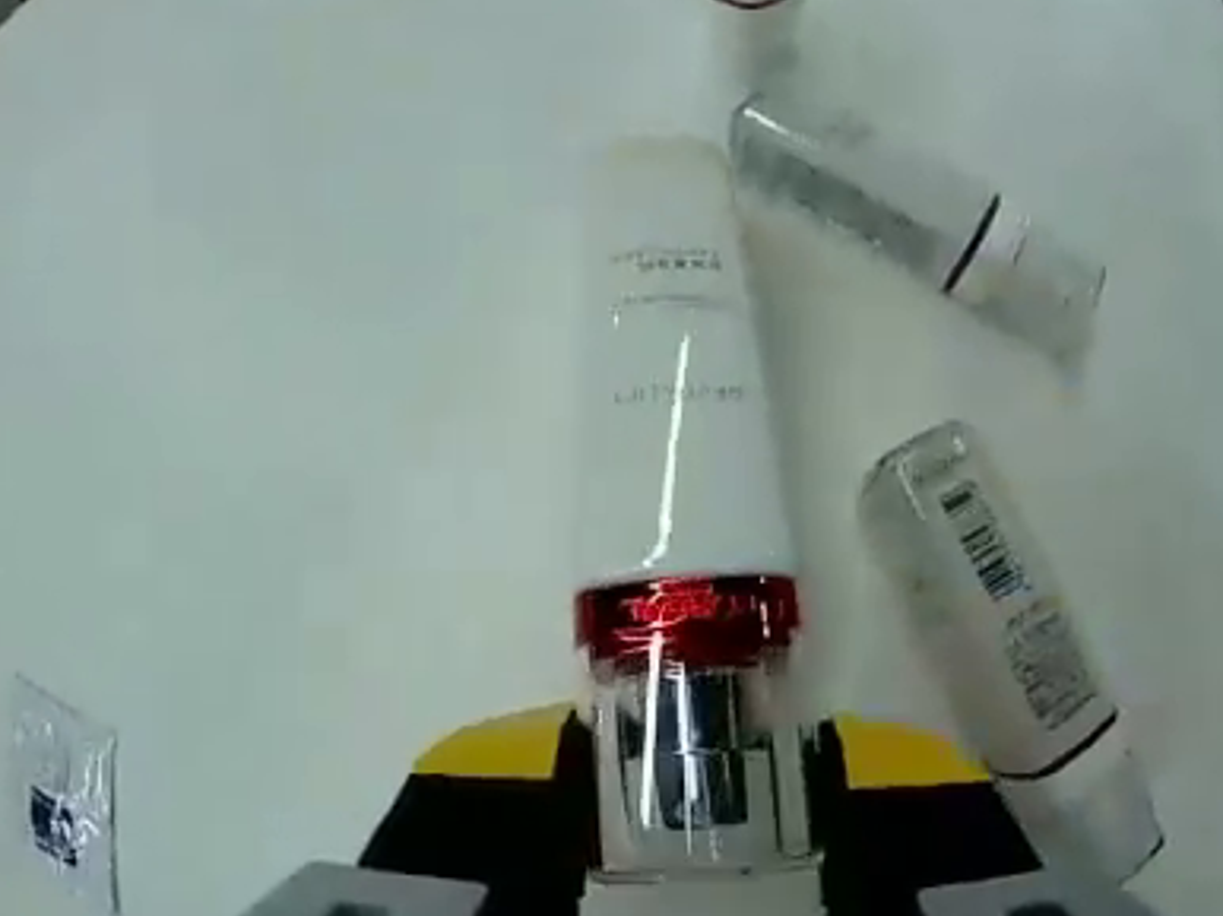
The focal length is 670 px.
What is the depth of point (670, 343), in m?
0.13
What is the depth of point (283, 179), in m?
0.20
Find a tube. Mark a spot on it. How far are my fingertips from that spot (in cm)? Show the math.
Where the fingertips would meet: pixel (678, 669), depth ≈ 12.4 cm
Tube: pixel (682, 543), depth ≈ 11.1 cm
Forward = object depth - fingertip depth = 11.1 - 12.4 = -1.3 cm
Right of the fingertips ≈ 0.1 cm
Down from the fingertips ≈ -2.8 cm
Distance = √(forward² + right² + down²) = √((-1.3)² + 0.1² + (-2.8)²) = 3.1 cm
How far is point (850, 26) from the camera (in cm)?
25.0
